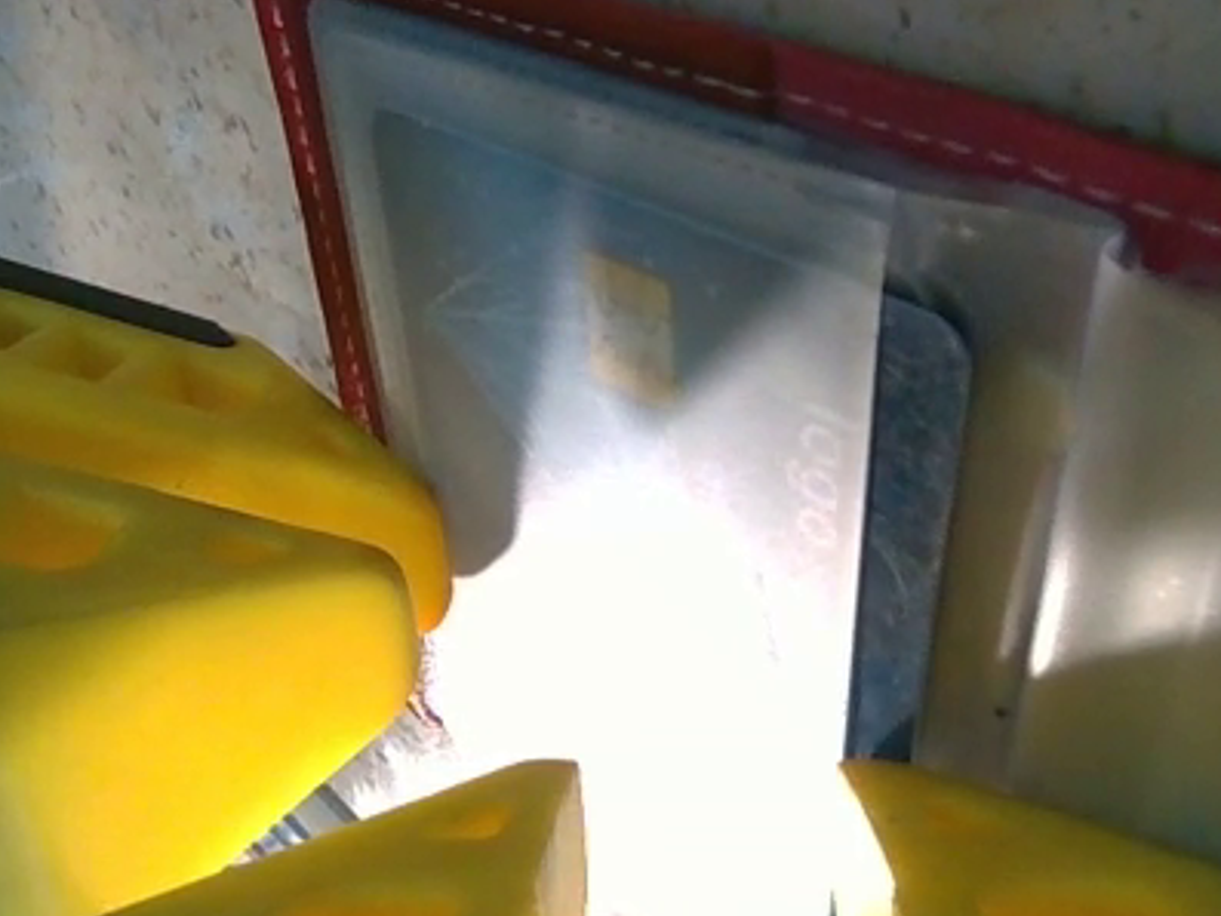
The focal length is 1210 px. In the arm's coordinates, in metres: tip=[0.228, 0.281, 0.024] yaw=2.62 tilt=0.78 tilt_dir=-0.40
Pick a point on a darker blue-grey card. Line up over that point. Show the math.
Darker blue-grey card: pixel (921, 456)
Going straight down, the gripper lands at: (781, 758)
Gap right in the picture ≈ 0.011 m
Gap up in the picture ≈ 0.035 m
Picture right, in the arm's axes = (cos(yaw), sin(yaw)) = (cos(2.62), sin(2.62)) = (-0.867, 0.498)
Picture up, in the arm's axes = (-sin(yaw), cos(yaw)) = (-0.498, -0.867)
Move = gap right * picture right + gap up * picture up = 0.011 * (-0.867, 0.498) + 0.035 * (-0.498, -0.867) = (-0.027, -0.025) m
Target = tip + move = (0.228, 0.281) + (-0.027, -0.025) = (0.201, 0.256) m
Length of the move = sqrt((-0.027)^2 + (-0.025)^2) = 0.037 m
Lined up before the move (within 0.02 m)? 0.037 >= 0.02, so no
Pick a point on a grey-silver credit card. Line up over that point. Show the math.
Grey-silver credit card: pixel (632, 422)
Going straight down, the gripper lands at: (781, 758)
Gap right in the picture ≈ -0.015 m
Gap up in the picture ≈ 0.026 m
Picture right, in the arm's axes = (cos(yaw), sin(yaw)) = (cos(2.62), sin(2.62)) = (-0.867, 0.498)
Picture up, in the arm's axes = (-sin(yaw), cos(yaw)) = (-0.498, -0.867)
Move = gap right * picture right + gap up * picture up = -0.015 * (-0.867, 0.498) + 0.026 * (-0.498, -0.867) = (0.000, -0.030) m
Target = tip + move = (0.228, 0.281) + (0.000, -0.030) = (0.228, 0.251) m
Length of the move = sqrt(0.000^2 + (-0.030)^2) = 0.030 m
Lined up before the move (within 0.02 m)? 0.030 >= 0.02, so no
